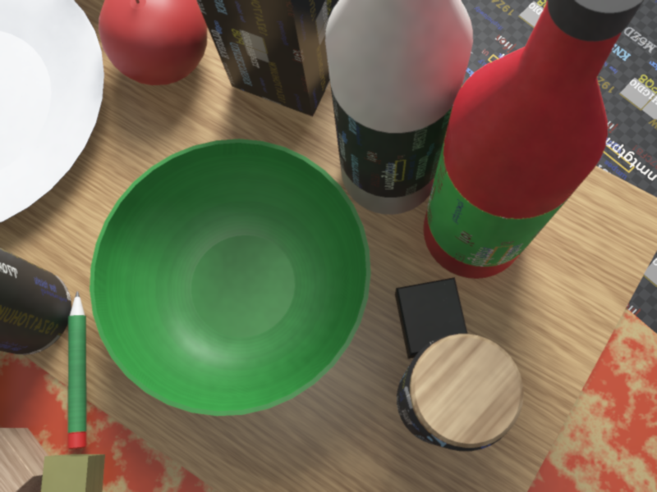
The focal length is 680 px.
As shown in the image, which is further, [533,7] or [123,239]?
[533,7]

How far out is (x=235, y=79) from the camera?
0.540 m

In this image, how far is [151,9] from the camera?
493 millimetres

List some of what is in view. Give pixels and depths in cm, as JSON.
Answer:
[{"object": "bottle", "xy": [523, 138], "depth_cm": 29.8}, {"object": "jar", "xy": [461, 393], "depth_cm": 34.1}, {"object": "block", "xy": [429, 312], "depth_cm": 47.1}, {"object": "bowl", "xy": [230, 277], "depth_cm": 51.1}]

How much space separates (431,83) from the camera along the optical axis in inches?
13.17

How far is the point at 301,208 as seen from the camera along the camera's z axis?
19.89 inches

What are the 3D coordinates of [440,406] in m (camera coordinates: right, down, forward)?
(0.056, 0.080, 0.340)

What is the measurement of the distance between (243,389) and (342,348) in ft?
0.258

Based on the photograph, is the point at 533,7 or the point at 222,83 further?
the point at 533,7

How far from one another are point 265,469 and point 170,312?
0.437 feet

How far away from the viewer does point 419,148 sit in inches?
15.82

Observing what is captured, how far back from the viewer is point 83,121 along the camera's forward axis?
0.536 meters

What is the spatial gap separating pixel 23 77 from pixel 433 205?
0.366 metres

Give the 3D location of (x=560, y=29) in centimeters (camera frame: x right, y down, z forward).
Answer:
(8.2, -7.6, 23.9)

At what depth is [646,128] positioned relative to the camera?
1202 millimetres

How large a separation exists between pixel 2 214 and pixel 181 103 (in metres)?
0.163

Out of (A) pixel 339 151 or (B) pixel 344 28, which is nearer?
(B) pixel 344 28

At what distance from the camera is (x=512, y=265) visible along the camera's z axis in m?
0.504
